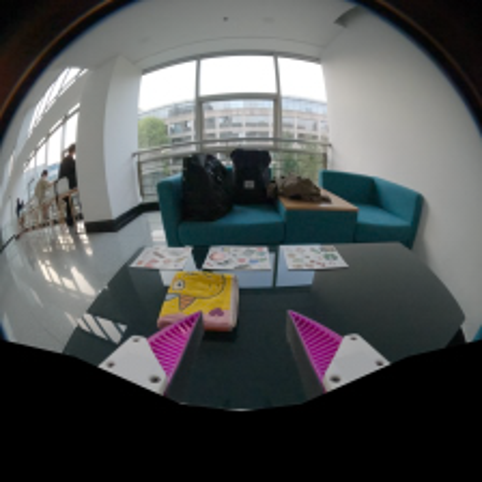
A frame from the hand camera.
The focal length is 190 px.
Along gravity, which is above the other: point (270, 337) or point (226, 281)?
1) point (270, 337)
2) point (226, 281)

2

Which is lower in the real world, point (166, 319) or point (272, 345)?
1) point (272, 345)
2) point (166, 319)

1

